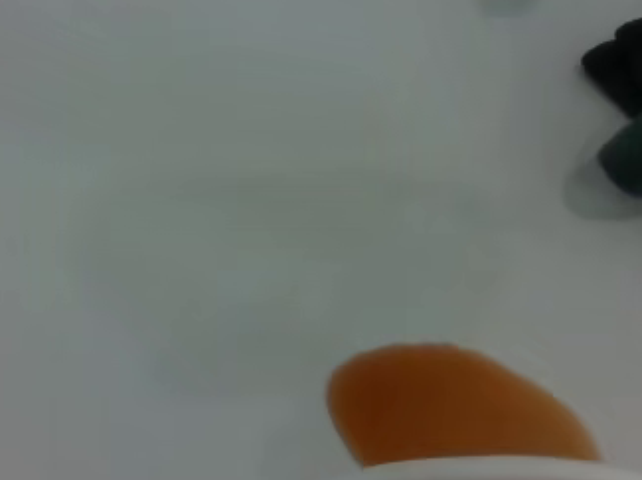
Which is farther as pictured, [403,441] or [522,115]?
[522,115]

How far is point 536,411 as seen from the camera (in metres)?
0.268

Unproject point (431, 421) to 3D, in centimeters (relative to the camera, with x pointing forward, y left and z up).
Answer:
(26.3, -2.4, -3.9)

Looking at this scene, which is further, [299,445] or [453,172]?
[453,172]

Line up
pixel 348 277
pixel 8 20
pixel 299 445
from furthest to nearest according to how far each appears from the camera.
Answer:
pixel 8 20, pixel 348 277, pixel 299 445

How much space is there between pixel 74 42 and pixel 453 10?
0.110 meters

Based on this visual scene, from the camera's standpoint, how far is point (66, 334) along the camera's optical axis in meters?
0.261

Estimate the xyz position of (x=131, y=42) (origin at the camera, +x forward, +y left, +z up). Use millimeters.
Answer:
(322, 51, 53)

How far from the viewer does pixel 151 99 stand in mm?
310

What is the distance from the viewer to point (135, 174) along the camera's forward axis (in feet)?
0.961

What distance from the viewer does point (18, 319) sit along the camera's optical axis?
26.2cm

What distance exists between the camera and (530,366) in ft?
0.911

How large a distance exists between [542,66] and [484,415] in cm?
11.9

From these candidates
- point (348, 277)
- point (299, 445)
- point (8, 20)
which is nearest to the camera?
point (299, 445)

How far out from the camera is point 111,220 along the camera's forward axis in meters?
0.283

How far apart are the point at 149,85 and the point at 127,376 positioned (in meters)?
0.089

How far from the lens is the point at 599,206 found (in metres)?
0.313

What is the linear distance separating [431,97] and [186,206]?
79 millimetres

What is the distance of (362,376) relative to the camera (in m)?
0.267

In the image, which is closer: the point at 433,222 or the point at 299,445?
the point at 299,445

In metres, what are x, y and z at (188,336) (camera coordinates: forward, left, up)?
(0.267, 0.029, -0.022)

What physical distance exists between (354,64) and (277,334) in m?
0.094

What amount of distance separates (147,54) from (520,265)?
0.112m
